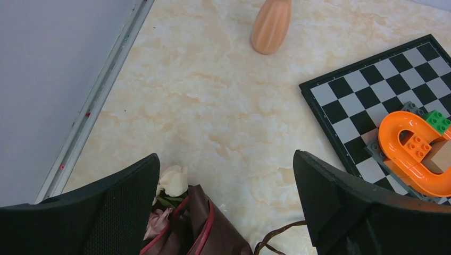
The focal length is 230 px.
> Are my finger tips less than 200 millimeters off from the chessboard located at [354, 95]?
no
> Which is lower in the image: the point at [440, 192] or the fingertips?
the point at [440, 192]
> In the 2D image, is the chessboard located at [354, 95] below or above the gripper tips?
above
